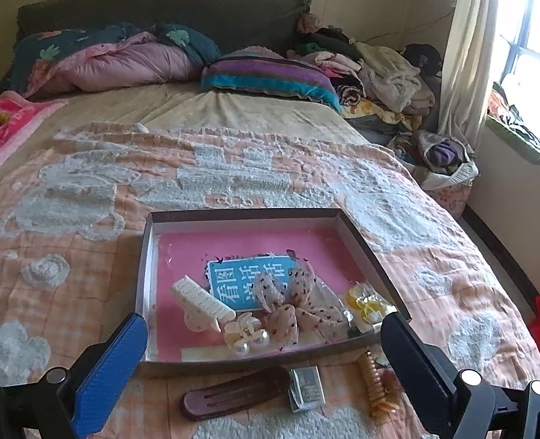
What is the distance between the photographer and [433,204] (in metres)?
0.644

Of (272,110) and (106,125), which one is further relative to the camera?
(272,110)

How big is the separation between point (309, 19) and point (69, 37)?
5.005 feet

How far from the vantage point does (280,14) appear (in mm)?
1664

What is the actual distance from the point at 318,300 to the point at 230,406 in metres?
0.157

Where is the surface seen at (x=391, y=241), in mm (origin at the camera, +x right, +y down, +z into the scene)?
(217, 37, 482)

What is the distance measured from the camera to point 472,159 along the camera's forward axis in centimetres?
142.4

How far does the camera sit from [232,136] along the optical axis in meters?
0.721

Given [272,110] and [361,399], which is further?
[272,110]

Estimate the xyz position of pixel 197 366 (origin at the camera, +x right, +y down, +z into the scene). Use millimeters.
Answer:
(-66, 133, 230)

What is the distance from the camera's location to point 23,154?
0.530 metres

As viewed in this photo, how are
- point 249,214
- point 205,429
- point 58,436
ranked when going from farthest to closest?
point 249,214, point 205,429, point 58,436

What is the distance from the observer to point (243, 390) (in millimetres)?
240

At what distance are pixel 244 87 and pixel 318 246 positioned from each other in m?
0.917

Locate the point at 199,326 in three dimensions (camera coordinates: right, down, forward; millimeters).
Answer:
(-76, 114, 287)

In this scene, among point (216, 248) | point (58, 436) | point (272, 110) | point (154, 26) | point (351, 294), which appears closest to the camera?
point (58, 436)

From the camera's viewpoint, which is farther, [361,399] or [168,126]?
[168,126]

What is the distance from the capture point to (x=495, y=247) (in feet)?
4.569

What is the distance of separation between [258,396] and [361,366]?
0.402 feet

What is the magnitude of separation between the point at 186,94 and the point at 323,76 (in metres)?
0.630

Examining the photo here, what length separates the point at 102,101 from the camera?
91.8 centimetres

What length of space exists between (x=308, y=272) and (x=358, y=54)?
182.3 centimetres

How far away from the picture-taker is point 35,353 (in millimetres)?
209
